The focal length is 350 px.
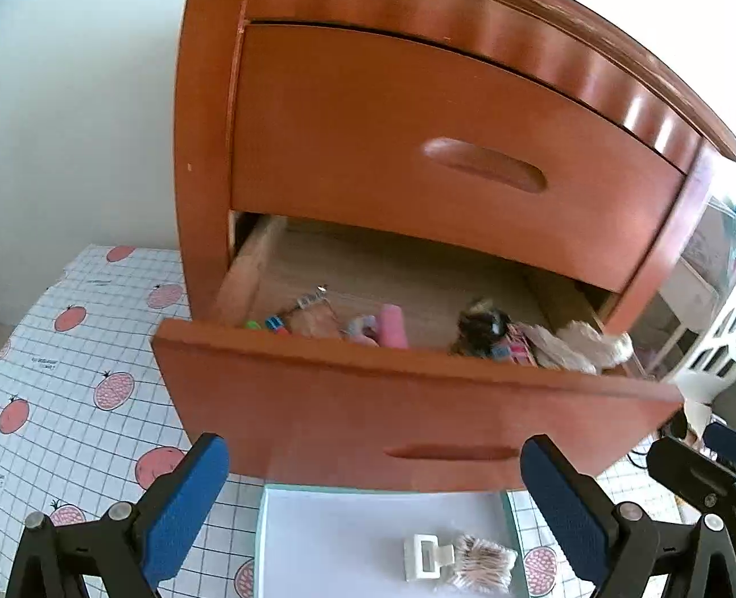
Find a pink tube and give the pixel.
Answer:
(395, 325)

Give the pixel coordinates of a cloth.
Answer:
(62,379)

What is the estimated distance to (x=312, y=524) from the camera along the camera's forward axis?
0.330 meters

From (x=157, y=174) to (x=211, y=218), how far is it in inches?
19.54

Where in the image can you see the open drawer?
(403, 396)

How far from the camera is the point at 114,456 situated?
330 millimetres

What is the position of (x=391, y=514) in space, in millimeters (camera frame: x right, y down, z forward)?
(27, 249, 353)

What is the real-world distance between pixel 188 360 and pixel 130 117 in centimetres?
65.0

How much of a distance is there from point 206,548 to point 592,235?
0.493 m

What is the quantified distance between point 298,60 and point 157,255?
0.645 meters

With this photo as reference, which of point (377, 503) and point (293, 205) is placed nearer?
point (293, 205)

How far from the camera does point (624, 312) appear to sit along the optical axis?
0.297m

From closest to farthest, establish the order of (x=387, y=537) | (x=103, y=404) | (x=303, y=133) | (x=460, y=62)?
1. (x=460, y=62)
2. (x=303, y=133)
3. (x=387, y=537)
4. (x=103, y=404)

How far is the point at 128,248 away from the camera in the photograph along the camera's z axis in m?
0.676

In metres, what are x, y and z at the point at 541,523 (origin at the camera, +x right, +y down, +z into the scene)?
(0.236, 0.295, 0.357)

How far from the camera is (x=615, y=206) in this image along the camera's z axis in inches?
9.15

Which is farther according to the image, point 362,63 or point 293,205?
point 293,205

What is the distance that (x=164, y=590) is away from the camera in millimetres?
226

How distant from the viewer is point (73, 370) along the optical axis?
40.8 cm

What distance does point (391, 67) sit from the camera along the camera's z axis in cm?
18.4
